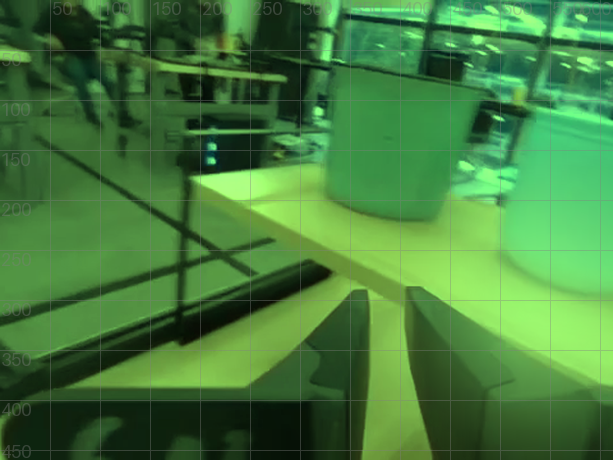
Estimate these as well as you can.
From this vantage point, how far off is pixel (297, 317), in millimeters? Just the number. 422
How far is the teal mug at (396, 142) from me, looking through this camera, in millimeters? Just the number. 270
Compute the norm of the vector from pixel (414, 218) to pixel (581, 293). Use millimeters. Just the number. 115
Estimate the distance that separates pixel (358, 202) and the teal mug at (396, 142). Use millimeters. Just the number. 51
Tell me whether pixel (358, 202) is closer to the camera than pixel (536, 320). no
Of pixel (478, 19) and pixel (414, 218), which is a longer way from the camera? pixel (478, 19)
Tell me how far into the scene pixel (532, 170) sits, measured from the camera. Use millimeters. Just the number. 221
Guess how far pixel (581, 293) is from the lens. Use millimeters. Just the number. 219
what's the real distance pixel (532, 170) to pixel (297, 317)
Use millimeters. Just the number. 271
